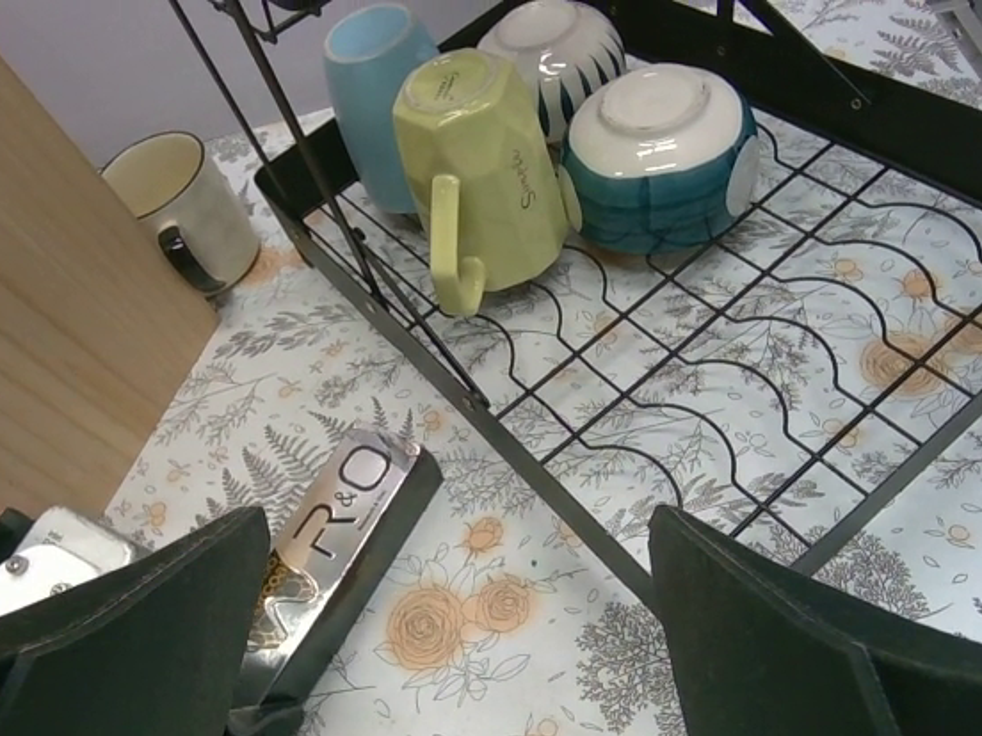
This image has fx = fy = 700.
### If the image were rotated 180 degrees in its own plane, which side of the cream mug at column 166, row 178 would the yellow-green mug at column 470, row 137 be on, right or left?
left

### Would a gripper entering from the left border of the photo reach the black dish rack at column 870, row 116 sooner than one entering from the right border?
no

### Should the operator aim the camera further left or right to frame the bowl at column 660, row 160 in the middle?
right

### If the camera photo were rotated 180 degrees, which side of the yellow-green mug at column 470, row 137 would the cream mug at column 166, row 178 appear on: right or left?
right

